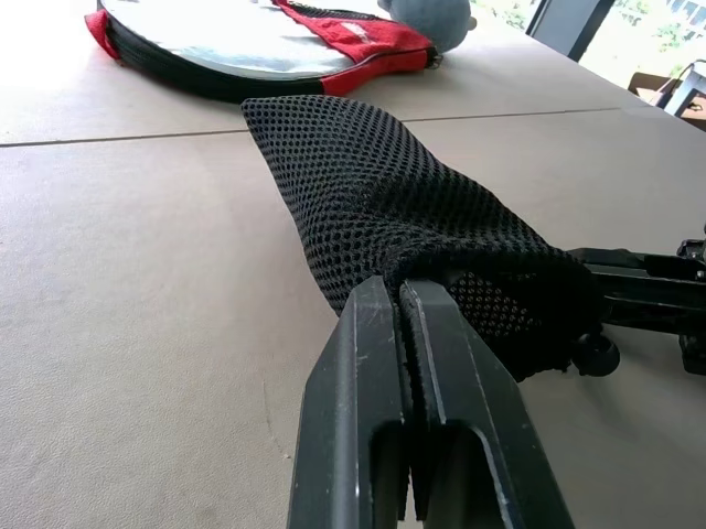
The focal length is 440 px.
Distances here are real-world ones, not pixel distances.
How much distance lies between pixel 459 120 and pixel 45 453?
1.091 ft

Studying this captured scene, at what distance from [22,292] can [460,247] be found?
135 millimetres

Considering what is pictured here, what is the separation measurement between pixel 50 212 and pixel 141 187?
0.037m

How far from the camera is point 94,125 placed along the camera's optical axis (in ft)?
0.682

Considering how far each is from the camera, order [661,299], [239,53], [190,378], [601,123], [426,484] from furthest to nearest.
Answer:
[601,123] → [239,53] → [661,299] → [190,378] → [426,484]

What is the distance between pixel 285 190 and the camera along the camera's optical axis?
17.8 cm

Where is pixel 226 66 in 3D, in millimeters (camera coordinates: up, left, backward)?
(121, 76, -263)

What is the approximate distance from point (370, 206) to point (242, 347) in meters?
0.063

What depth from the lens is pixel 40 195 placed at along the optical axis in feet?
0.550

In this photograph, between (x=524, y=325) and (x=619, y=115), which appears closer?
(x=524, y=325)

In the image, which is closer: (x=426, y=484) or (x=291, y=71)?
(x=426, y=484)

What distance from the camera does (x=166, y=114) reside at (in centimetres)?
23.6

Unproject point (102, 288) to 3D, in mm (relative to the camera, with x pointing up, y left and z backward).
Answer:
(-8, 85, -147)

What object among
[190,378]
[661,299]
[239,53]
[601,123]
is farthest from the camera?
[601,123]

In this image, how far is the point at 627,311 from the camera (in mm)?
177

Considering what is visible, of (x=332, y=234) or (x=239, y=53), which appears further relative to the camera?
(x=239, y=53)

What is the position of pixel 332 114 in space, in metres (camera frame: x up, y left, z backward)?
(0.067, 0.009, -0.194)

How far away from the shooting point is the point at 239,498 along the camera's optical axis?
0.363ft

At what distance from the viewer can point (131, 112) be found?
22.5 centimetres

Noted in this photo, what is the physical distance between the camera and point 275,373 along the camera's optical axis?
140 millimetres

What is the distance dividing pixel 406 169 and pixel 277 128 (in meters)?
0.066

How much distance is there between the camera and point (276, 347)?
14.7 cm

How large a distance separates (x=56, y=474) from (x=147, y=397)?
27 millimetres
